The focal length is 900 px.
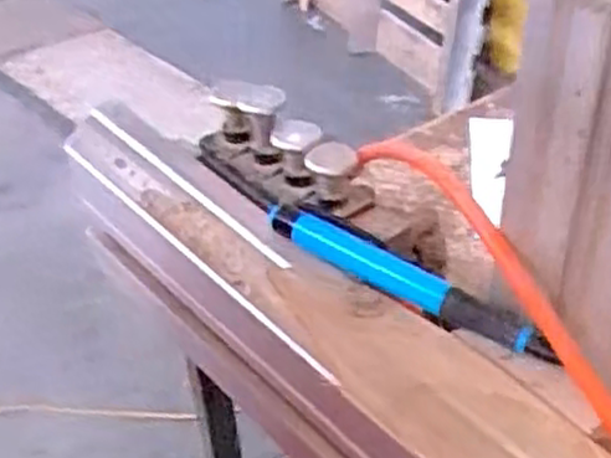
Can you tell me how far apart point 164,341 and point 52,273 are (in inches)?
13.15

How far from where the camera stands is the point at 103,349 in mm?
2163

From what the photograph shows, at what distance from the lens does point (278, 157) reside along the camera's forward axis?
360 mm

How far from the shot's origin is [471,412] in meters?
0.276

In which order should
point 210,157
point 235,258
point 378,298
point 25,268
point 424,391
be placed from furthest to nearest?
1. point 25,268
2. point 210,157
3. point 235,258
4. point 378,298
5. point 424,391

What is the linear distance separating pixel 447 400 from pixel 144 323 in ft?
6.165

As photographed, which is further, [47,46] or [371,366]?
[47,46]

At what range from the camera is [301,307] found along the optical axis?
0.319 metres

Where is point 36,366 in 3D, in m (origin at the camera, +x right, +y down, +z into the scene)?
(-0.636, 0.332, 2.225)

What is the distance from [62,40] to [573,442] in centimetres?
220.1

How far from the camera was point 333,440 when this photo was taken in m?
0.322

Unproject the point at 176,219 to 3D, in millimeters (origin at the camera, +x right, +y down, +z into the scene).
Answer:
(-50, -3, 364)

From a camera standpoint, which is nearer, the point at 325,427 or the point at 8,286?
the point at 325,427

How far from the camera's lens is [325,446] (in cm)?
33.2

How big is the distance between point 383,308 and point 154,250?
0.115m

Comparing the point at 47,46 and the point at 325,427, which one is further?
the point at 47,46

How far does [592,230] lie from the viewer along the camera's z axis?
0.313 meters

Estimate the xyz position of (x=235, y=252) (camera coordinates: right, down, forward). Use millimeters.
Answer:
(-26, 9, 345)

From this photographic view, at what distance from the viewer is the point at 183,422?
1.628 meters

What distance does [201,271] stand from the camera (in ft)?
1.146

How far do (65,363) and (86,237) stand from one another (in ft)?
1.027

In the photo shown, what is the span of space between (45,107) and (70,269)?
0.401 metres

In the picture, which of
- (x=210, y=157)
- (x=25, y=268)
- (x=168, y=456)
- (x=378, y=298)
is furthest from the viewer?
(x=25, y=268)
